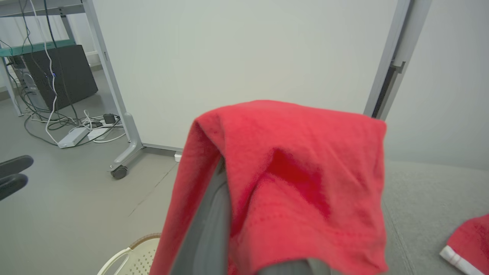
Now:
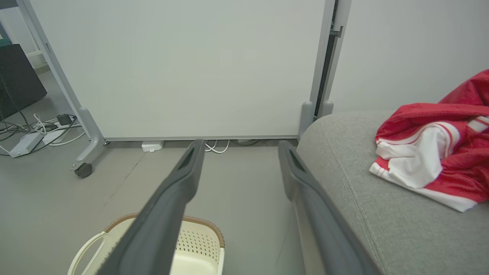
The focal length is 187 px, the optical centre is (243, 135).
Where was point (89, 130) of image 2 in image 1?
[129, 134]
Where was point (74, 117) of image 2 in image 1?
[118, 118]
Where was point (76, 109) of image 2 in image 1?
[122, 113]
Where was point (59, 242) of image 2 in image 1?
[86, 242]
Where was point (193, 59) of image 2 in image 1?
[237, 80]
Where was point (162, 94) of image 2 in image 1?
[202, 110]
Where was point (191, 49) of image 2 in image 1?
[236, 70]
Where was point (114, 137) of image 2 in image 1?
[150, 144]
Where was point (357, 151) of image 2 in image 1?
[422, 223]
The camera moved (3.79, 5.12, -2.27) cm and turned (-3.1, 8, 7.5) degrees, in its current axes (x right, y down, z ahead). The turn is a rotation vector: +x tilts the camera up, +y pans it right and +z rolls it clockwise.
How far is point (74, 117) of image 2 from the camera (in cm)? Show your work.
Match in image 1: (118, 118)
Lens distortion: too large to triangulate
Estimated depth ≈ 117.5 cm
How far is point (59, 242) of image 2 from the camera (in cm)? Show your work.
Match in image 1: (86, 242)
Lens distortion: too large to triangulate
Estimated depth ≈ 55.0 cm
